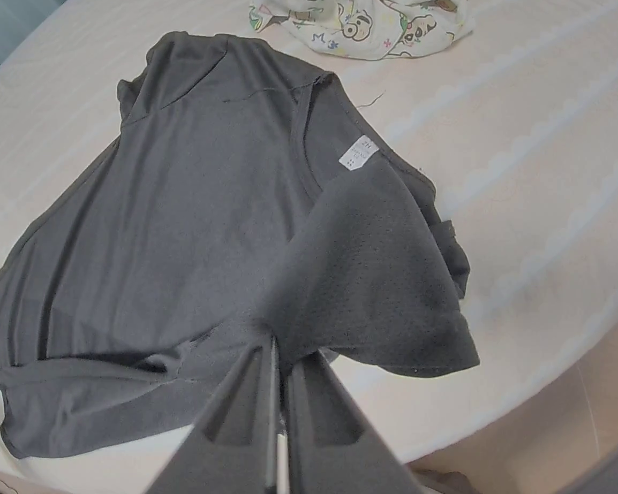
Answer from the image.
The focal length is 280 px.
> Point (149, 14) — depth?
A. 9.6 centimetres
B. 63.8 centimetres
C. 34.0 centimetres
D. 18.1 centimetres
C
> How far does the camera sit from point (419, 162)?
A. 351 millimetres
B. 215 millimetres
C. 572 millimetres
B
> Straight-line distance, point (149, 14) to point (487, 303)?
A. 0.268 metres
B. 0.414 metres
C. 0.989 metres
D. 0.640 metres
D
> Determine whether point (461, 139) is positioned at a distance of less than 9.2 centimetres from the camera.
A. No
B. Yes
A
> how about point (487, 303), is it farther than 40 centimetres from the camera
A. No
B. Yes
A
